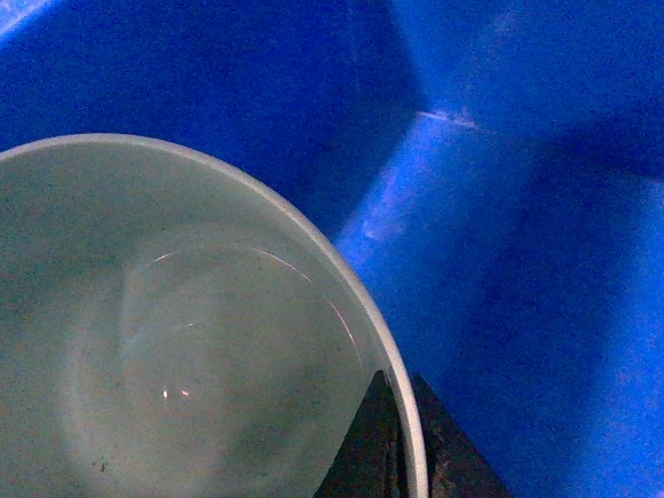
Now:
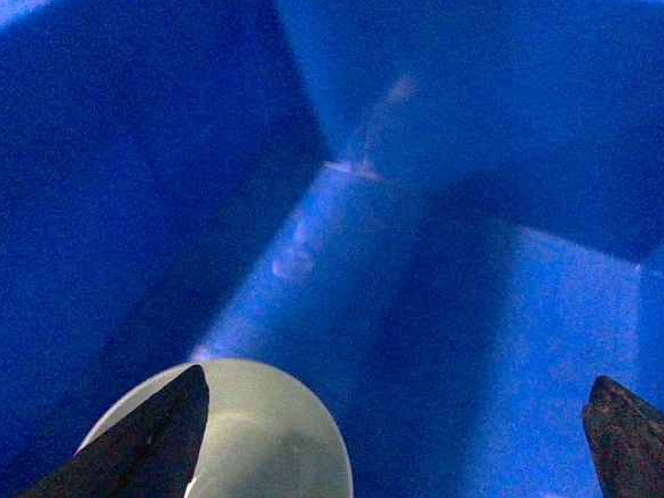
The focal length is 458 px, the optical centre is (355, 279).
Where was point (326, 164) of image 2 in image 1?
[421, 113]
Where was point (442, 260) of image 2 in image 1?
[553, 222]
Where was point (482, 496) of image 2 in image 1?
[594, 494]
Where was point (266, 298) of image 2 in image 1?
[356, 262]
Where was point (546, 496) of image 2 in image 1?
out of view
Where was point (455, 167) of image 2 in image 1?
[573, 112]
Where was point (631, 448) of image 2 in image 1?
on the gripper
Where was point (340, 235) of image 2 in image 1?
[436, 193]
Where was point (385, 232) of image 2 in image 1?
[486, 190]
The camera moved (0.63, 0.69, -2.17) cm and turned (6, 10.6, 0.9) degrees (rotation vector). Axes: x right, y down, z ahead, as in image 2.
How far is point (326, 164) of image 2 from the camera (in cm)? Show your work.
Match in image 1: (421, 113)
Lens distortion: small
Without the rotation = (421, 113) rotated by (-6, -10.6, -0.9) degrees = (333, 166)
Shift in x = 333 - 326 = 7 px, too small to triangulate
Estimated depth ~ 36.9 cm
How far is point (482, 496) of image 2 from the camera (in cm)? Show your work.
Match in image 1: (594, 494)
Lens distortion: small
Without the rotation = (594, 494) rotated by (-6, -10.6, -0.9) degrees = (508, 533)
Shift in y = 533 - 496 = 37 px
Pixels from centre = 533 - 279 = 254 px
Depth = (focal length * move down - pixels from centre * move ahead) / shift = (458 * 0.69 - 254 * (-2.17)) / 37 = (316.02 - (-551.18)) / 37 = 867.2 / 37 = 23.4 cm
